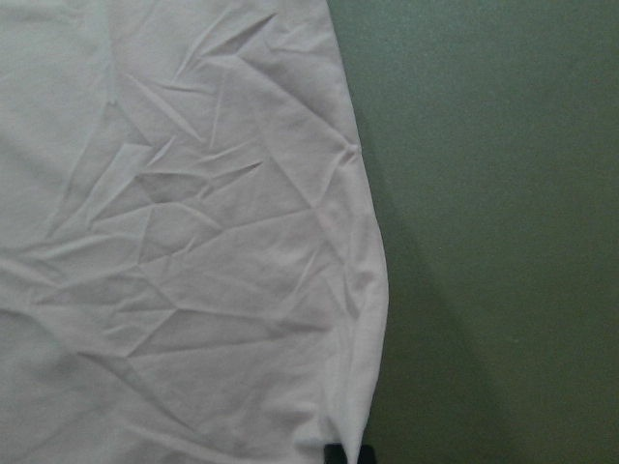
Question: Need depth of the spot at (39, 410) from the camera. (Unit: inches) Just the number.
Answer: 7.2

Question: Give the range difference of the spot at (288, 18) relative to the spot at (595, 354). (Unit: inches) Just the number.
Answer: 1.4

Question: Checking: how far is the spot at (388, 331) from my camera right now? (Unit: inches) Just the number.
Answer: 6.8

